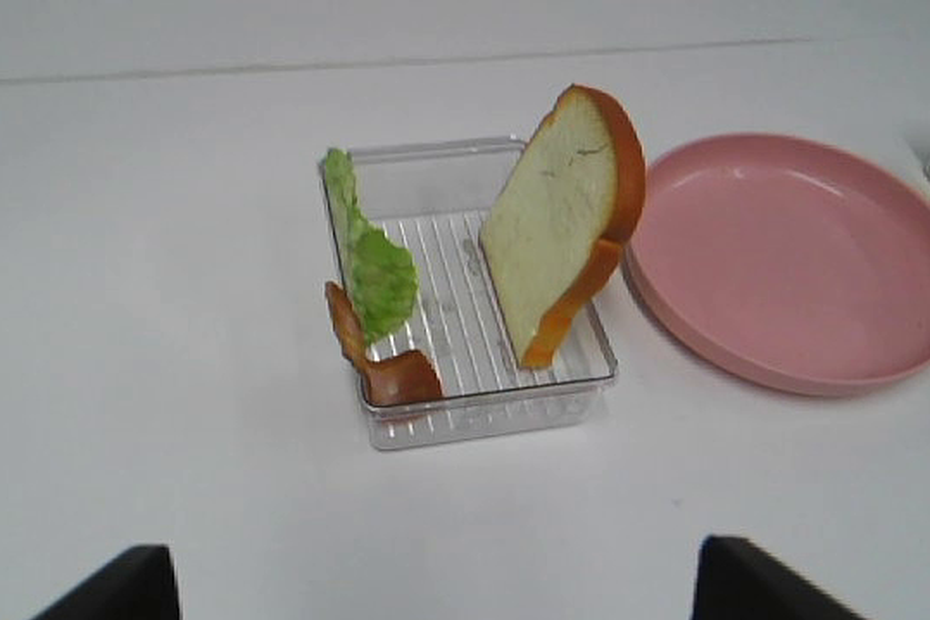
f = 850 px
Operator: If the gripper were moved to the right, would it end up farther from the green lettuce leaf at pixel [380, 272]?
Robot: Yep.
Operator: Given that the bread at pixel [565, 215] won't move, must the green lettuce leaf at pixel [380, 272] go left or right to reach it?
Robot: right
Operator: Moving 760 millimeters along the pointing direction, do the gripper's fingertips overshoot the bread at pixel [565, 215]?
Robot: Yep.
